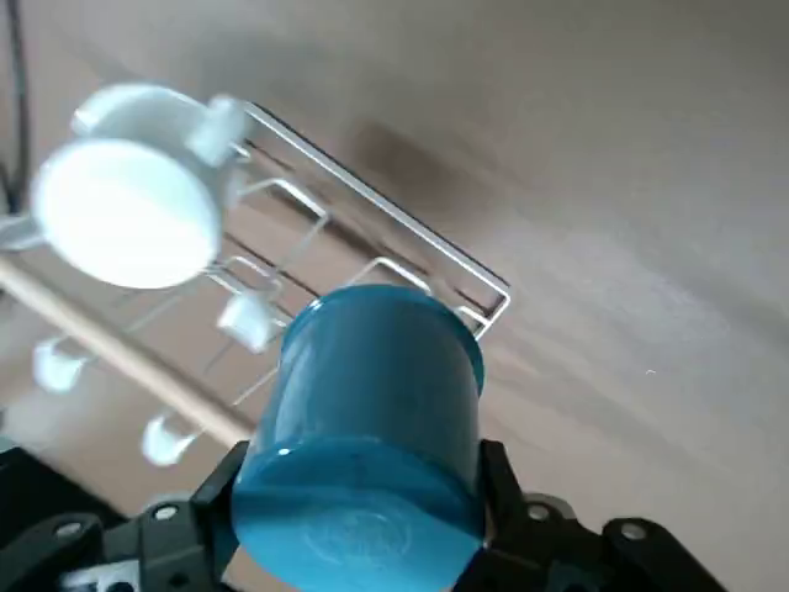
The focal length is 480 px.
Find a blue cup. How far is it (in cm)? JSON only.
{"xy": [358, 496], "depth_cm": 11.2}
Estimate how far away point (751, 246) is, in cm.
26.9
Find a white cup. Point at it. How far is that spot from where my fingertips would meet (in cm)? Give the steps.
Where the fingertips would meet: at (371, 458), depth ≈ 15.6 cm
White cup: at (127, 202), depth ≈ 17.6 cm
Ahead = object depth - fingertip depth = 17.6 - 15.6 = 2.0 cm
Right of the fingertips ≈ -9.2 cm
Down from the fingertips ≈ -8.8 cm
Straight-line distance = sqrt(ahead^2 + right^2 + down^2) = sqrt(2.0^2 + (-9.2)^2 + (-8.8)^2) = 12.9 cm
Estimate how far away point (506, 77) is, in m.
0.267
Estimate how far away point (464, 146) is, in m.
0.288
